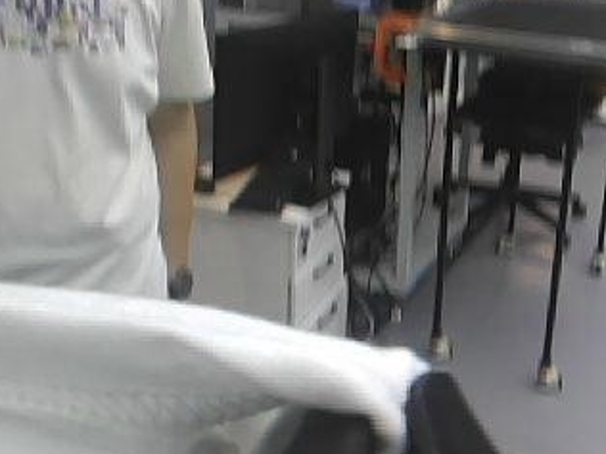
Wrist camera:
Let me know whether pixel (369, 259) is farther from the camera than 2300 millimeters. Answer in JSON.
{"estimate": true}
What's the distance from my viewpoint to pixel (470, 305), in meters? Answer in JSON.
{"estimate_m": 3.244}
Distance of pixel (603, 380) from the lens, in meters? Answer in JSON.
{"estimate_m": 2.826}
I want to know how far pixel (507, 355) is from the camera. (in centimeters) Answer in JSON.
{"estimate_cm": 294.3}
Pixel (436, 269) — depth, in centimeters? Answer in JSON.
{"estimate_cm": 308.1}
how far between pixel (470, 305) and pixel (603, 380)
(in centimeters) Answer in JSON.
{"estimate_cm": 56.4}
